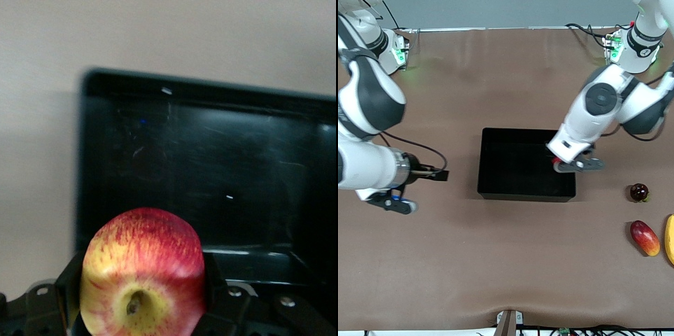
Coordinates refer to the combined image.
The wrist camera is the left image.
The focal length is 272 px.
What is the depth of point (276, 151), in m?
0.314
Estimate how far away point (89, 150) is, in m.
0.221
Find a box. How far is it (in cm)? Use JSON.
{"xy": [230, 161], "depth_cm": 31.3}
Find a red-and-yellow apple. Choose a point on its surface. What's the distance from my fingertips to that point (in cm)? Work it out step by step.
Where the fingertips would meet: pixel (145, 273), depth ≈ 16.4 cm
Red-and-yellow apple: pixel (143, 273), depth ≈ 12.7 cm
Ahead = object depth − fingertip depth = 12.7 − 16.4 = -3.7 cm
Right of the fingertips ≈ 0.2 cm
Down from the fingertips ≈ -1.4 cm
Straight-line distance = √(ahead² + right² + down²) = √((-3.7)² + 0.2² + (-1.4)²) = 4.0 cm
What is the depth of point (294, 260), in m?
0.343
